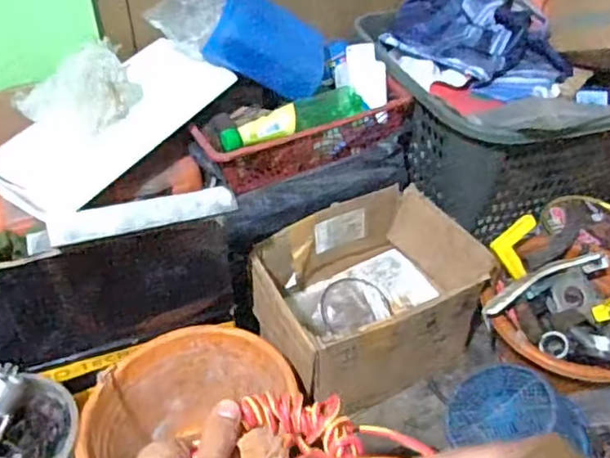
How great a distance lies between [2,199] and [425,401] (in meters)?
0.68

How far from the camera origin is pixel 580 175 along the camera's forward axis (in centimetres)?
101.5

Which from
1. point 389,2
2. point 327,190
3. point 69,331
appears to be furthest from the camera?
point 389,2

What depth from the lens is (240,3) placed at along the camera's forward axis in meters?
0.89

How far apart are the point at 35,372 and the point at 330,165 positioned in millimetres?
496

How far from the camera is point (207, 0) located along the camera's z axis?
0.93 metres

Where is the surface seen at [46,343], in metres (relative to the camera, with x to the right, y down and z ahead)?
(-0.316, 0.139, 0.775)

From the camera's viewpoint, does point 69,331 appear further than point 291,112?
No

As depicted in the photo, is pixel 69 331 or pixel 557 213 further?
pixel 557 213

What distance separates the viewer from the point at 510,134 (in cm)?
85.2

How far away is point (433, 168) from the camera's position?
1007mm

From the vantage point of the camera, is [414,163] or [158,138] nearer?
[158,138]

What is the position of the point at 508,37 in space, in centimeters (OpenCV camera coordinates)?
(35.0, -33.0, 105.1)

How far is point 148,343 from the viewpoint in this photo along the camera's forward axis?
0.83 metres

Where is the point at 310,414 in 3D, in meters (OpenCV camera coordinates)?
(0.004, 0.115, 0.385)

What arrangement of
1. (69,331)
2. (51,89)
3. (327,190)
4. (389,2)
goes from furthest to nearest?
(389,2)
(327,190)
(51,89)
(69,331)

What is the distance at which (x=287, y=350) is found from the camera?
83.5cm

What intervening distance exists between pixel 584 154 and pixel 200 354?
683mm

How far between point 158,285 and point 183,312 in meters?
0.05

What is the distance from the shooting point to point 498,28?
3.532ft

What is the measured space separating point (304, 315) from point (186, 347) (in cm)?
18.9

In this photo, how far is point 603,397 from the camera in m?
0.90

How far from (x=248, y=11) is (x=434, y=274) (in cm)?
48.1
